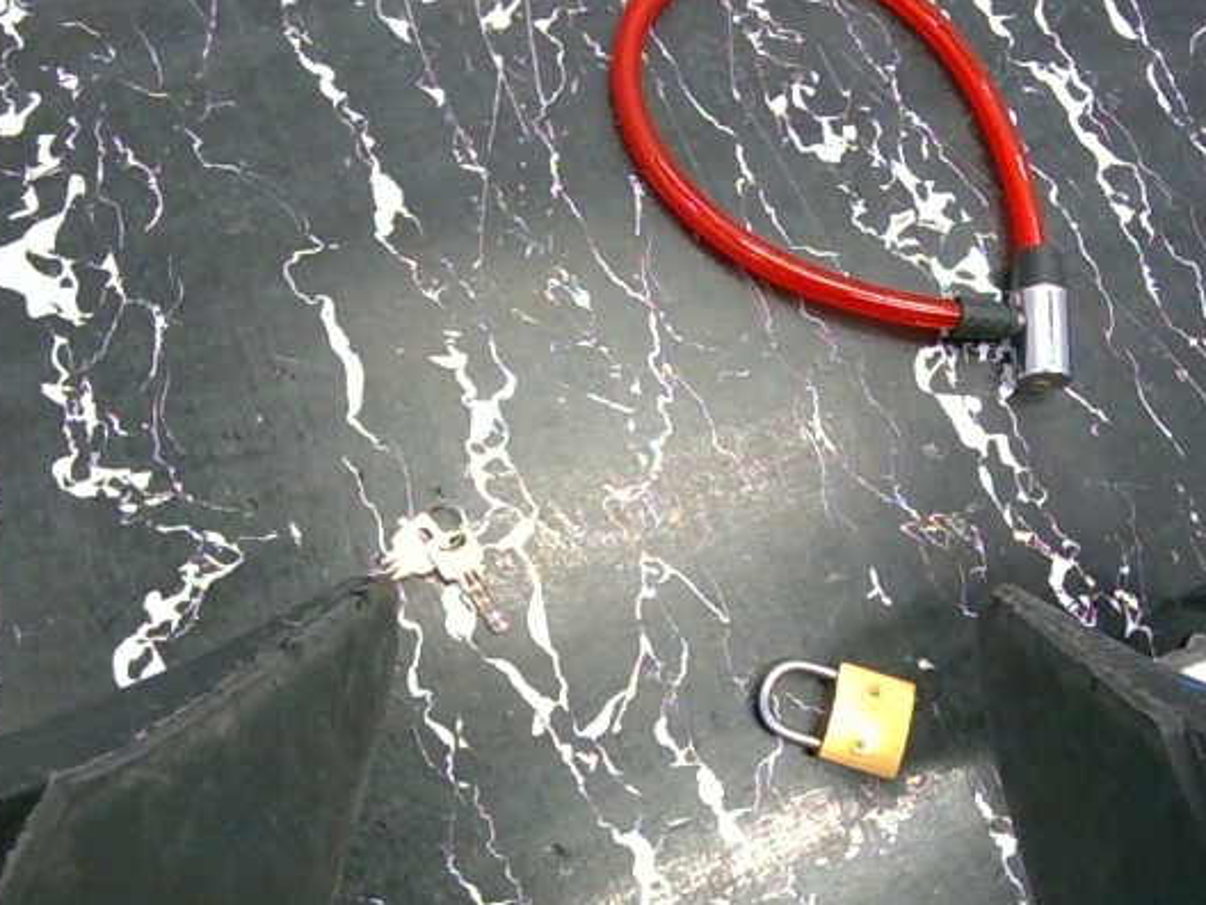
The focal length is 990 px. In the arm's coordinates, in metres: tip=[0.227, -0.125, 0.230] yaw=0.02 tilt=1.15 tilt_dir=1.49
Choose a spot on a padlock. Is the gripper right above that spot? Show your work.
Padlock: pixel (873, 700)
Spot straight below the gripper: (553, 687)
Error right in the picture ≈ 0.116 m
Error up in the picture ≈ -0.003 m
Picture right, in the arm's axes = (cos(yaw), sin(yaw)) = (cos(0.02), sin(0.02)) = (1.000, 0.020)
Picture up, in the arm's axes = (-sin(yaw), cos(yaw)) = (-0.020, 1.000)
Move = error right × picture right + error up × picture up = 0.116 × (1.000, 0.020) + (-0.003) × (-0.020, 1.000) = (0.116, -0.001) m
New position = tip + move = (0.227, -0.125) + (0.116, -0.001) = (0.343, -0.126) m
Distance to move = √(0.116² + (-0.001)²) = 0.116 m
Lined up (within 0.02 m)? 0.116 ≥ 0.02, so no
